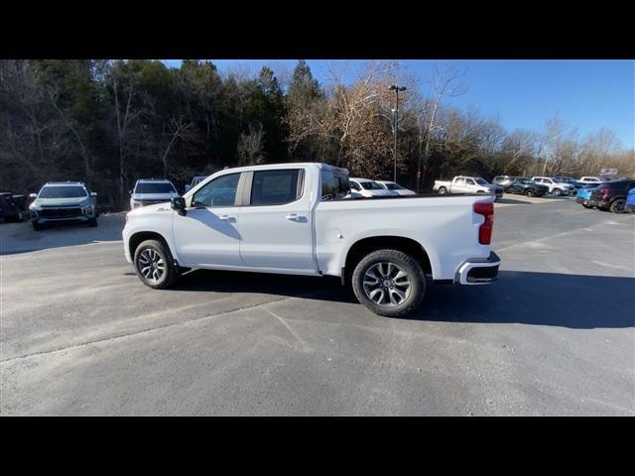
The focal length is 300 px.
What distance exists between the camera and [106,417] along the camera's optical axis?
2131mm

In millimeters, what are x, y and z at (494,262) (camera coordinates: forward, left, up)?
(3533, -2082, -286)

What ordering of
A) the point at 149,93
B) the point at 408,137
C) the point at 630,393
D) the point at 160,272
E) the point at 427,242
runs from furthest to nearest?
the point at 408,137 → the point at 149,93 → the point at 160,272 → the point at 427,242 → the point at 630,393

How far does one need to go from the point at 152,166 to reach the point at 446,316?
97.6 ft

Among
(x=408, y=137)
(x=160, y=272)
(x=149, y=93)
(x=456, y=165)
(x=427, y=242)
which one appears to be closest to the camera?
(x=427, y=242)

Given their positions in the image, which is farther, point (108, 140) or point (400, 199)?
point (108, 140)

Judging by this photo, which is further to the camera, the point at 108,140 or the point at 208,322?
the point at 108,140

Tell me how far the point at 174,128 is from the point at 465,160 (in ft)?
122

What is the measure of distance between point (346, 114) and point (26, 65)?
2390 cm

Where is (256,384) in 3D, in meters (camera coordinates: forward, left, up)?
(2.56, 0.52, -1.24)

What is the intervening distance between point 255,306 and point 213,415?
2.01m

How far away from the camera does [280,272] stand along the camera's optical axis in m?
4.28

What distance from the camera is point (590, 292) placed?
4.79 m

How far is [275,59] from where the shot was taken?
2.88 m

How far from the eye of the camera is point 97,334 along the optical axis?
346cm

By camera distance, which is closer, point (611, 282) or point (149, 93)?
point (611, 282)

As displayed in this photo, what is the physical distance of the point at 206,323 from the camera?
3699 millimetres

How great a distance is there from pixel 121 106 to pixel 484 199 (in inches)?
1284

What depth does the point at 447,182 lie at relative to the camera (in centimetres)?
3036

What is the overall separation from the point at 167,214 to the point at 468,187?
27.8 meters

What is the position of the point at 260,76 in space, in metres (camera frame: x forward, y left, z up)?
(34.56, 6.56, 18.54)

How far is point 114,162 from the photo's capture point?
85.6 ft

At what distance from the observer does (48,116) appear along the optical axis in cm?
2247
